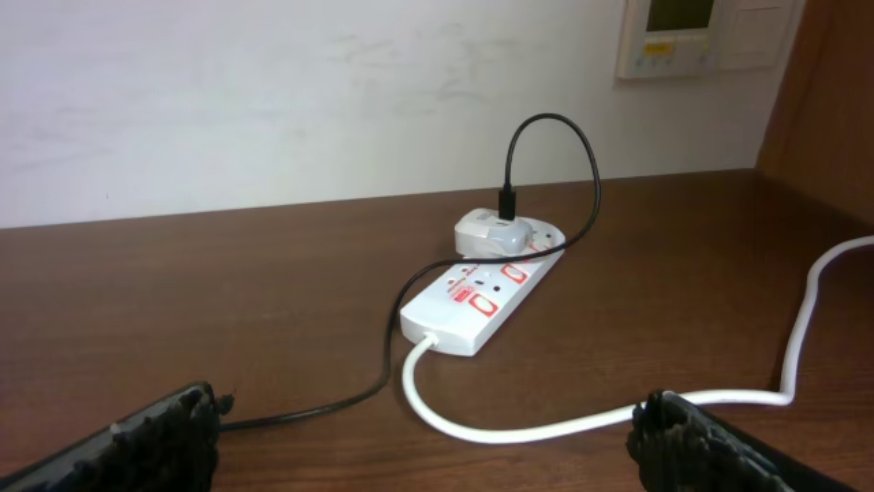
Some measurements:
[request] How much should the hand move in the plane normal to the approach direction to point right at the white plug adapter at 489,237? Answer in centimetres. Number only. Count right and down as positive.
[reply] 4.8, 8.6
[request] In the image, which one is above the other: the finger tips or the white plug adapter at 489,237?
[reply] the white plug adapter at 489,237
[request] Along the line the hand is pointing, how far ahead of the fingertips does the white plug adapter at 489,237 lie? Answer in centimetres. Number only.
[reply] 28.9
